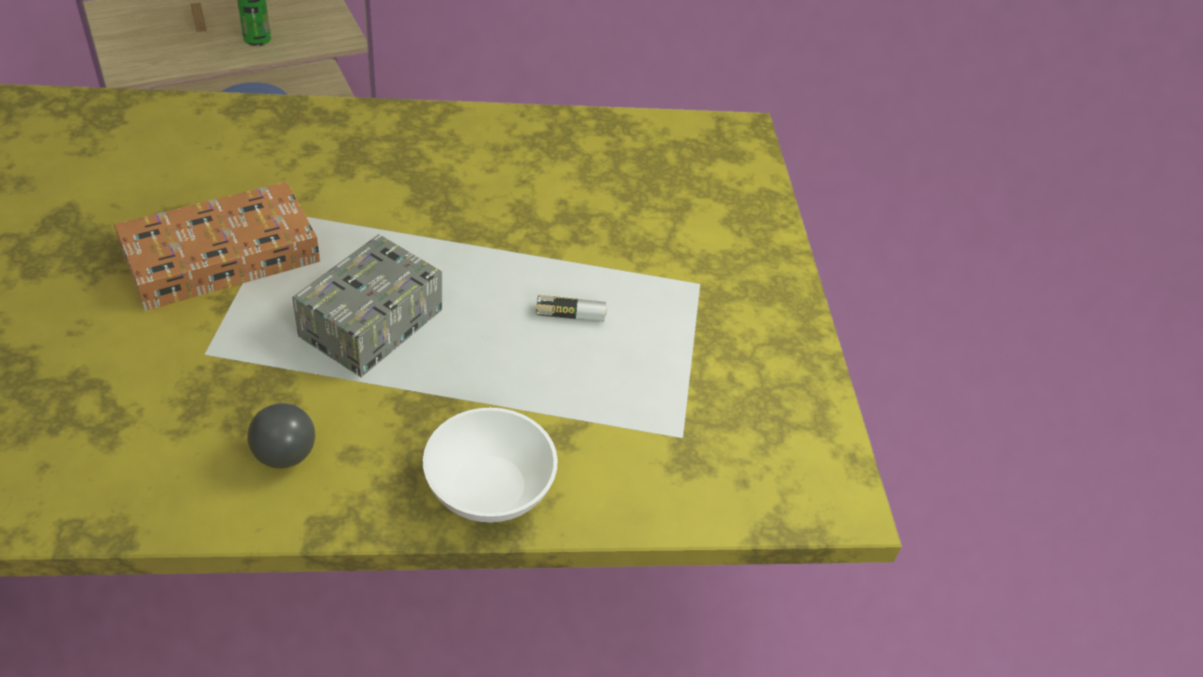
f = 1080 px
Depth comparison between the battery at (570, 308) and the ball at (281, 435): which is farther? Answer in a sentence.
The battery is deeper.
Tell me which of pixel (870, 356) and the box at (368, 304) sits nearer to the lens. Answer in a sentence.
It's the box at (368, 304).
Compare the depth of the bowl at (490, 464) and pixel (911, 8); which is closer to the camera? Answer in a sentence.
The bowl at (490, 464) is the nearer one.
